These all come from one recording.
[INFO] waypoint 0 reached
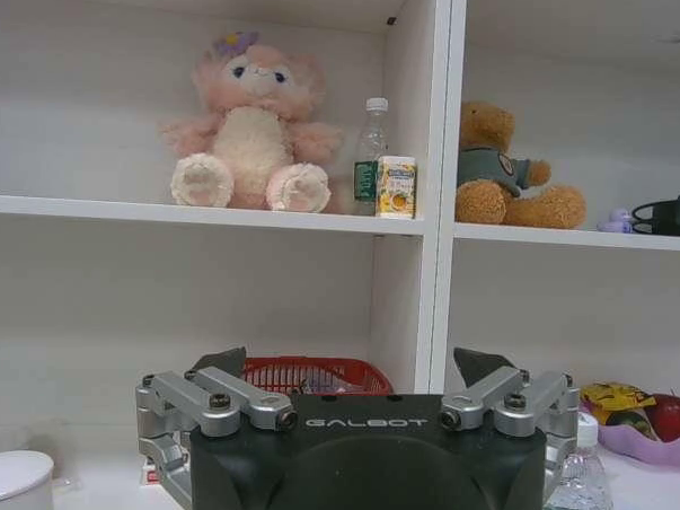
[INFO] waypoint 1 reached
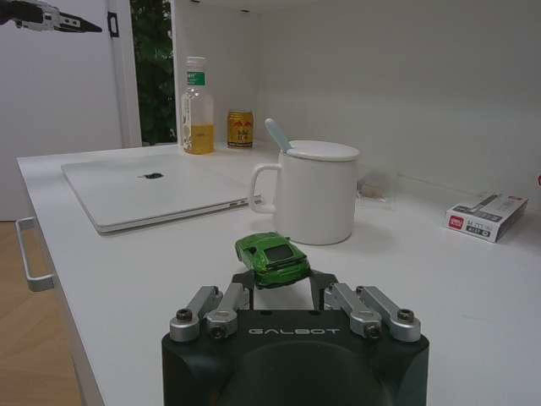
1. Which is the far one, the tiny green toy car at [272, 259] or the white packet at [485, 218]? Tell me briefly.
It's the white packet.
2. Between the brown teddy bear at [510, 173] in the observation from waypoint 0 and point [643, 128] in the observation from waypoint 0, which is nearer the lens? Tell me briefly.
The brown teddy bear at [510, 173] in the observation from waypoint 0 is the nearer one.
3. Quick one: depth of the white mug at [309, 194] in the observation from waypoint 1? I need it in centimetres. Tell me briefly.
That's 33.2 centimetres.
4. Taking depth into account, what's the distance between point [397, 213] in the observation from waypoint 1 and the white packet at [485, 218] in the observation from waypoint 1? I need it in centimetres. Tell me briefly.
Just about 10.2 centimetres.
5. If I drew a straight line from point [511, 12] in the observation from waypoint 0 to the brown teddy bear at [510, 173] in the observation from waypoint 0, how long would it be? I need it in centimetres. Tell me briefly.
About 23.8 centimetres apart.
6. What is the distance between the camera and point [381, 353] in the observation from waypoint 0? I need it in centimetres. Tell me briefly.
It's roughly 68.7 centimetres from the lens.
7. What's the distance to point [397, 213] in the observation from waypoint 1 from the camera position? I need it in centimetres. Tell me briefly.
That's 44.7 centimetres.
